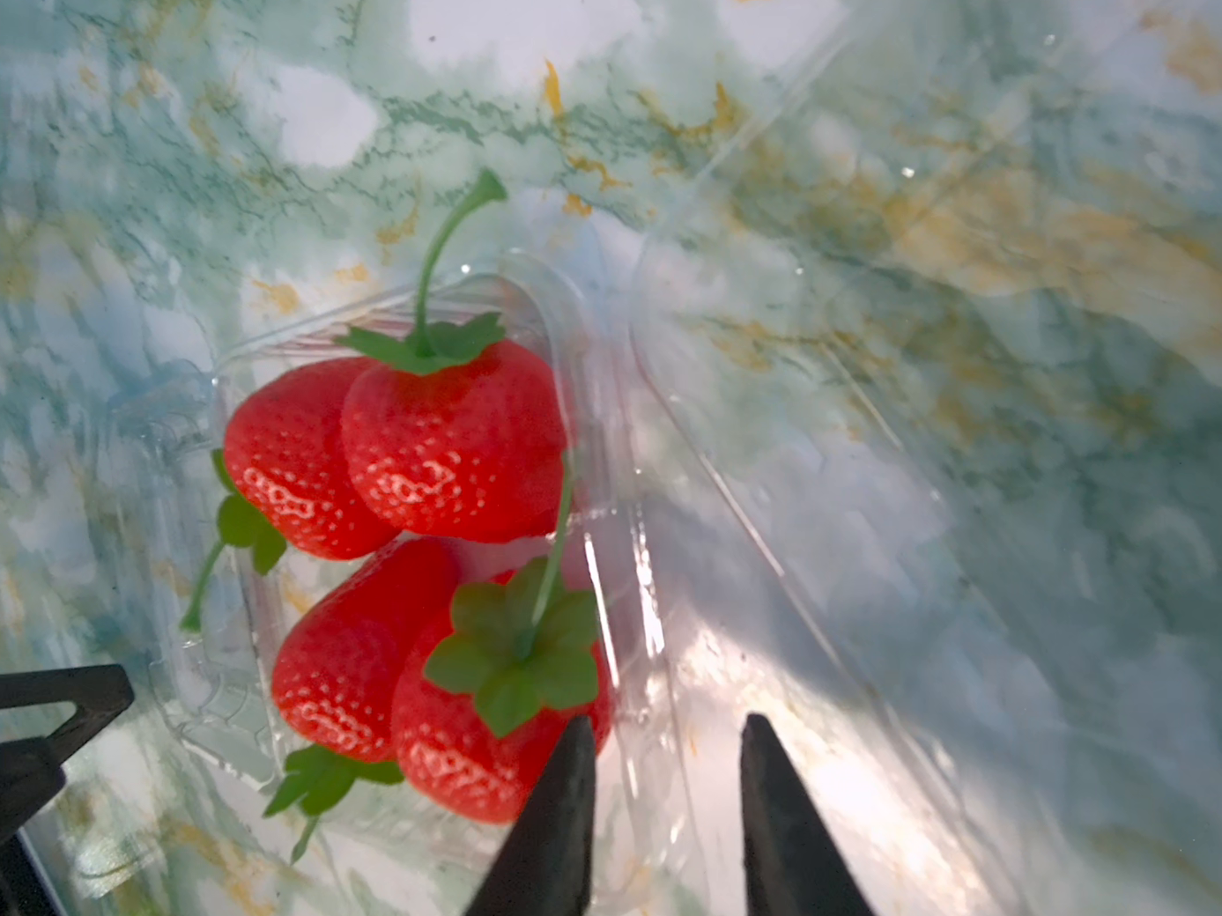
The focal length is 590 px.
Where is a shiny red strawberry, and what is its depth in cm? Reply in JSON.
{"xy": [285, 458], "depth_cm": 10.9}
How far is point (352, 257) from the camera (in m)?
0.145
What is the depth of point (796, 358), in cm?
10.0
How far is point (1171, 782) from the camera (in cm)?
8.3
